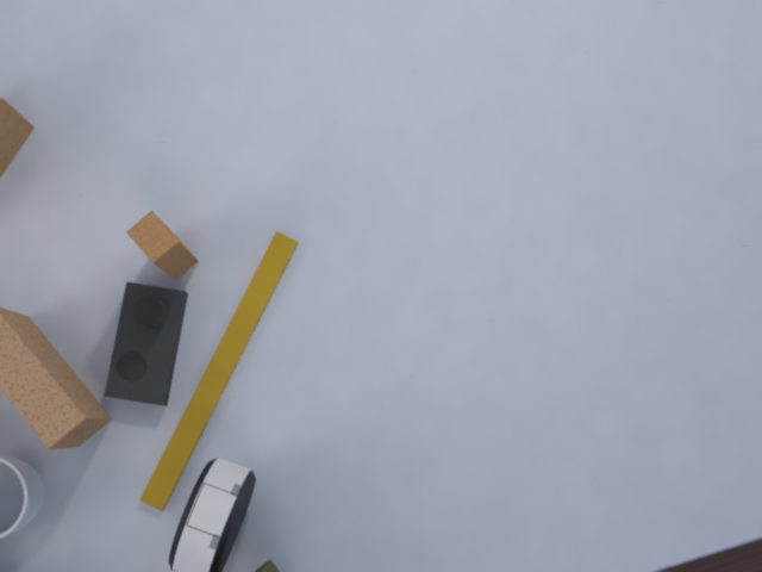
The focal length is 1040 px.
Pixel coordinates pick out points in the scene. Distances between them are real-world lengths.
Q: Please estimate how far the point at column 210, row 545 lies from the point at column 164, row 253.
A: 202 mm
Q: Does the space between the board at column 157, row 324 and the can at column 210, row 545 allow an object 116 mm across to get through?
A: no
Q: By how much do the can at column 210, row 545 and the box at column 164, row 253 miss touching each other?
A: 140 mm
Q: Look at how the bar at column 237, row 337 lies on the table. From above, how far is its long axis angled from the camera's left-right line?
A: 64 deg
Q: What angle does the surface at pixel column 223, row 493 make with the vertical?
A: 56 deg
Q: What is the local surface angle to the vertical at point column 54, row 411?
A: 90 deg
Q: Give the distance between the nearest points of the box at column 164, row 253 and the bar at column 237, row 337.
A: 44 mm
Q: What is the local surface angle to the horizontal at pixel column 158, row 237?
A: 0 deg
